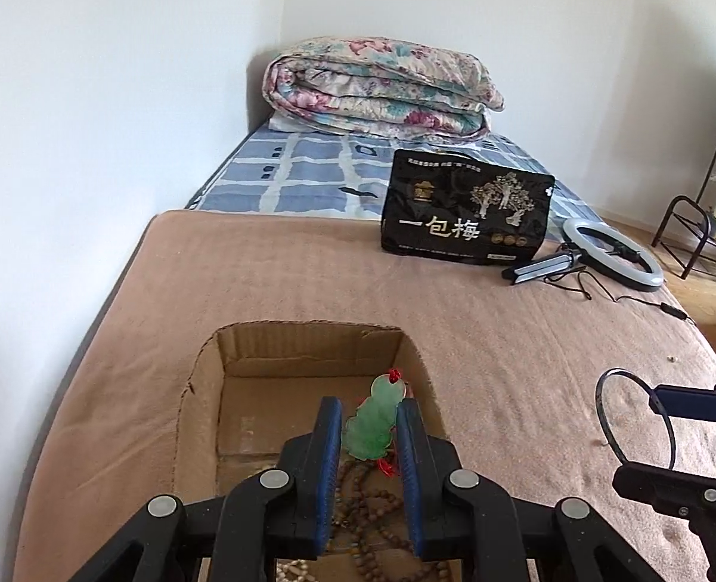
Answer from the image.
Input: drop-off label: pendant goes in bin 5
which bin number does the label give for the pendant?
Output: The label says bin 5.
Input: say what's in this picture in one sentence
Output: A gripper holds a green pendant with red cord over an open cardboard box of beads on a bed, with a black printed package and a ring light further back.
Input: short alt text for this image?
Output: Gripper holding green pendant over cardboard box
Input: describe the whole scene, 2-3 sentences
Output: A bed against a white wall is covered with a brownish-pink blanket, with a blue patterned sheet and a folded floral quilt at the far end. An open cardboard box holding beads sits in front, and a gripper has a green pendant above it. A black package and a ring light lie further back, and a second gripper on the right holds a thin dark ring.
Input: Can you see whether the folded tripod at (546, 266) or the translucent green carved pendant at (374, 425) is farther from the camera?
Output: the folded tripod
